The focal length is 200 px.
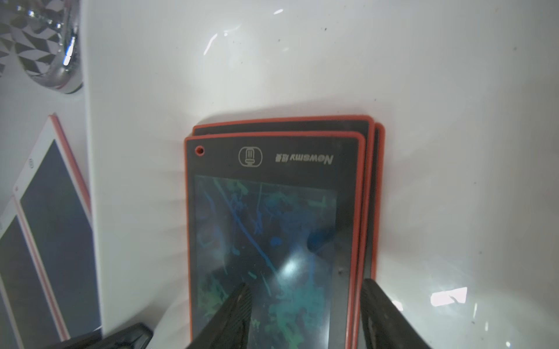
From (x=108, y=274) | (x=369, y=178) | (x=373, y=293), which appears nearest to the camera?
(x=373, y=293)

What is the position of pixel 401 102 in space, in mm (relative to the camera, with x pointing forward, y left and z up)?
(99, -59, 36)

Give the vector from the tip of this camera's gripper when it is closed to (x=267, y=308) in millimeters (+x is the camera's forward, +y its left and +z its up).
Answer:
(29, 12, -26)

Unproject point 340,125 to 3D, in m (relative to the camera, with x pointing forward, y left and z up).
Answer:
(0.101, -0.028, 0.026)

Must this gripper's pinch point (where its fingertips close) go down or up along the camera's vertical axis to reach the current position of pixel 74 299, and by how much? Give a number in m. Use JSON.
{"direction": "down", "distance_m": 0.089}

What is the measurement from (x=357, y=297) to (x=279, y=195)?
6.4 centimetres

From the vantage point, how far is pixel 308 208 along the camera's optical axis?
109 millimetres

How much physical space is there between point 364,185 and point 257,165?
0.201 ft

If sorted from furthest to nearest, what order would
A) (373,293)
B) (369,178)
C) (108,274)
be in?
(108,274) > (369,178) > (373,293)

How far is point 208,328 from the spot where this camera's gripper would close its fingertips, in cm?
3.9

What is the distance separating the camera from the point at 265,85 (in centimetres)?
12.3

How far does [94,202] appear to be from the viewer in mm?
117

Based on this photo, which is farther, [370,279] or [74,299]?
[74,299]

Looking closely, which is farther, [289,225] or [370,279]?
[289,225]

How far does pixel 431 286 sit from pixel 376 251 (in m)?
0.03

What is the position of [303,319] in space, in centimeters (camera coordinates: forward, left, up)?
(11.4, -1.0, -7.7)

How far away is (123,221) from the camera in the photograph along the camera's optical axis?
0.427 ft

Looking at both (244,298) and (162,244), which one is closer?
(244,298)

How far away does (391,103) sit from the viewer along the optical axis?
0.10m

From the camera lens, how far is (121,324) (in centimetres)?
13.8

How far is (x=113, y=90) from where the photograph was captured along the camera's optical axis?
0.364 feet

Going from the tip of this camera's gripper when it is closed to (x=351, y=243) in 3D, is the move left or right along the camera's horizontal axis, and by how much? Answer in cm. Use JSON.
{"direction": "right", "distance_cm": 3.3}

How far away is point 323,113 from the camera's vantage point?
0.11 meters

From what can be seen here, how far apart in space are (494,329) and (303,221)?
107 millimetres

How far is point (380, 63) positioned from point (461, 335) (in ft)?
0.46

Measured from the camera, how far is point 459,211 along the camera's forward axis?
0.315ft

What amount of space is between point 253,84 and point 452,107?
0.11 m
